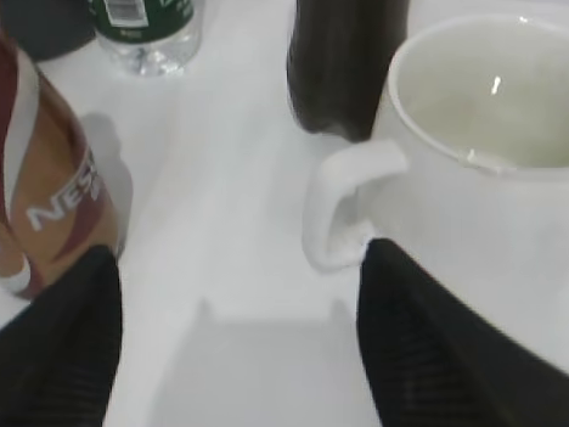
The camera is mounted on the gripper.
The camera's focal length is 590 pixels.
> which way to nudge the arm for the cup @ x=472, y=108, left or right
right
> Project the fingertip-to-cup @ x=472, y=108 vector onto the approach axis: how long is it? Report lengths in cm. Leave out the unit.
12.4
